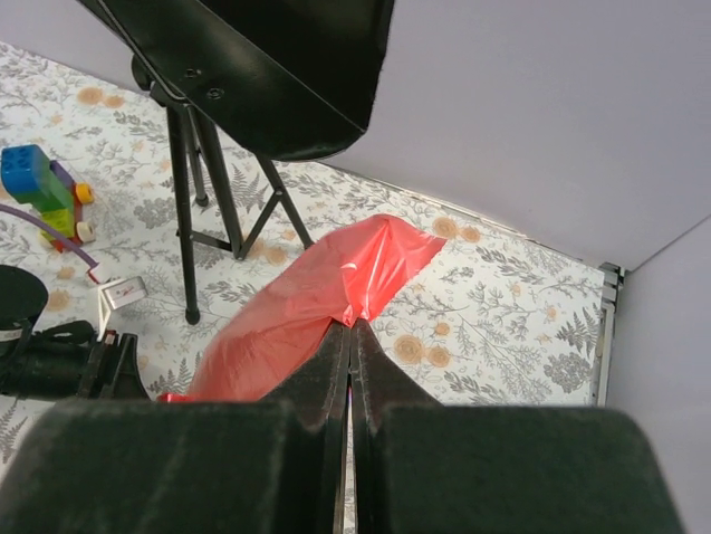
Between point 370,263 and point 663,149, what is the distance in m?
0.509

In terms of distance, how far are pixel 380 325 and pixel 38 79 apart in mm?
685

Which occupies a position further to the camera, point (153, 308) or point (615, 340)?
point (615, 340)

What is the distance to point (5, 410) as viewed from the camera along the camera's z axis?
488 mm

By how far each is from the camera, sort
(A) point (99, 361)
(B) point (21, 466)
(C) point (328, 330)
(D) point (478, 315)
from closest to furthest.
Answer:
(B) point (21, 466), (C) point (328, 330), (A) point (99, 361), (D) point (478, 315)

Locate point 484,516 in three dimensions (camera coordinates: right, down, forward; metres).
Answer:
(0.009, 0.017, 0.029)

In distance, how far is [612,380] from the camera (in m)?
0.618

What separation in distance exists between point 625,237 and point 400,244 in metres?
0.597

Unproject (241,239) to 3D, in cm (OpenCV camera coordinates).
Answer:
(-14.6, -3.5, 56.4)

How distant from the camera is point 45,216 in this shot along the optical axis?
21.58 inches

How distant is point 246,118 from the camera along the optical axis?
16.3 cm

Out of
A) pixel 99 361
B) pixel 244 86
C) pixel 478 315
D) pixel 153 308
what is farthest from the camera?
pixel 478 315

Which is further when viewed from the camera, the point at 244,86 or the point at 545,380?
the point at 545,380

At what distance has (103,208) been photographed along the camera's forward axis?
61.9cm

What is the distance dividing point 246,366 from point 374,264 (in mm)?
57

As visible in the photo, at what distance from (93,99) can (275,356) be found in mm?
752

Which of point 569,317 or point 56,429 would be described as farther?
point 569,317

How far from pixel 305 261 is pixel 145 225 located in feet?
1.738

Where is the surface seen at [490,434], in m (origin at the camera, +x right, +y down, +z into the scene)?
(0.010, 0.013, 0.033)

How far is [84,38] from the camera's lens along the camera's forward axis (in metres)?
0.675

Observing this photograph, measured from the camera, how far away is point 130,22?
166 millimetres

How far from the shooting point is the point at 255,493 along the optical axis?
0.030m

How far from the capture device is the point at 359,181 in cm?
69.2
